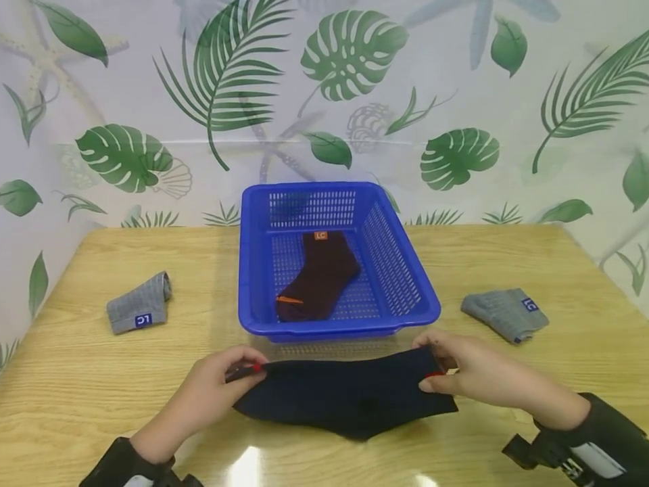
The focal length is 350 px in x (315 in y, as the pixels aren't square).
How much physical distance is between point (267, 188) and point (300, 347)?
0.329 metres

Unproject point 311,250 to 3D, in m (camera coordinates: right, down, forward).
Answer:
(-0.025, 0.014, 0.658)

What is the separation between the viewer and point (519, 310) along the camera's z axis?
1.940 ft

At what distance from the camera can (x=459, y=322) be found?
58.7 cm

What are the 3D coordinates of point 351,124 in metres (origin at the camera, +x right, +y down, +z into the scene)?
(0.045, -0.223, 0.594)

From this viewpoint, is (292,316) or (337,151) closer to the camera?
(292,316)

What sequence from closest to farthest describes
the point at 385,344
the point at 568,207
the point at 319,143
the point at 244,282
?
the point at 244,282 < the point at 385,344 < the point at 319,143 < the point at 568,207

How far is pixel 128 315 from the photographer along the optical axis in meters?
0.517

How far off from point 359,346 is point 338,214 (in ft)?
0.982

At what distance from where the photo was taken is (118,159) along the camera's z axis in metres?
0.576

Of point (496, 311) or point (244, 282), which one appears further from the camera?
point (496, 311)

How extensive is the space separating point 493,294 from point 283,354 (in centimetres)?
36.9

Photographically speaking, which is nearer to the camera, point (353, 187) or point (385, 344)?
point (385, 344)

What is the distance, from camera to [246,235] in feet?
1.841

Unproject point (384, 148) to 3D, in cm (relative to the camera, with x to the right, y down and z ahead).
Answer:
(10.8, -19.0, 63.9)

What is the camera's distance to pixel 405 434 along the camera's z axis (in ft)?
1.443

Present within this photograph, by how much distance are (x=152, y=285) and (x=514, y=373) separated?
49.6 centimetres

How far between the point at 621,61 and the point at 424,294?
48.4 centimetres

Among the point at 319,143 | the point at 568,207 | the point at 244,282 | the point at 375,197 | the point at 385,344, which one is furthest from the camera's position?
the point at 568,207

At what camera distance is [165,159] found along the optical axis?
0.587m

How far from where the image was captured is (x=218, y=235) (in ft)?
2.289

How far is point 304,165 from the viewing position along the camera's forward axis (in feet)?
2.128

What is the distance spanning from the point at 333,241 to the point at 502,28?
1.433ft
